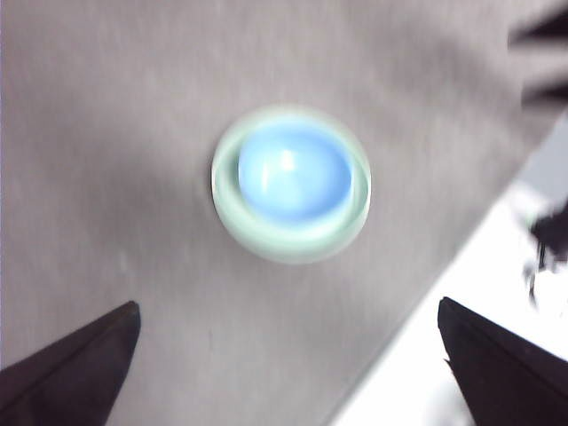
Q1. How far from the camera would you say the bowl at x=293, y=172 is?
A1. Somewhere near 20.8 inches.

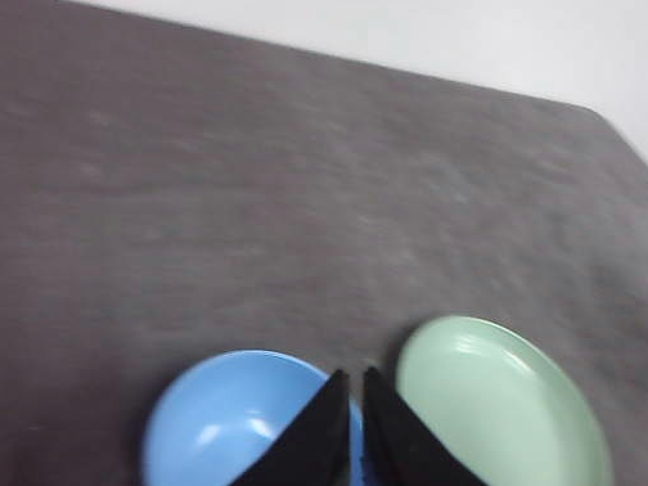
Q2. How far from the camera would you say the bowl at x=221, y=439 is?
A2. Somewhere near 15.0 inches.

